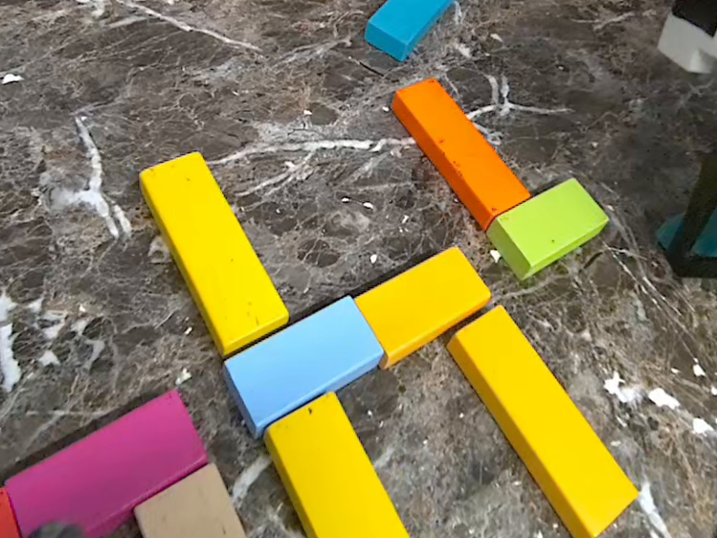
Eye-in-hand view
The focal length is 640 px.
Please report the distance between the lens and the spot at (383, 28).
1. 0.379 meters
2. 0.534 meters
1
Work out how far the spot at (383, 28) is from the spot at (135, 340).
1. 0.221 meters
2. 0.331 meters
1
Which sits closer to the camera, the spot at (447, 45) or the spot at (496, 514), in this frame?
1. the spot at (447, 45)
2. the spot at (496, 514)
2
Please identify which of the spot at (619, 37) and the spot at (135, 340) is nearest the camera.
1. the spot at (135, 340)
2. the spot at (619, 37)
1
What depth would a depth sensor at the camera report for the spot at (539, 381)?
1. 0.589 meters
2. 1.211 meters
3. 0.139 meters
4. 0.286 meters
4
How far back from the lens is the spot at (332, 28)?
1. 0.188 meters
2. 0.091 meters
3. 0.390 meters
3
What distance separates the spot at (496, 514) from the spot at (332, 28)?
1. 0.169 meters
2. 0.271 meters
2
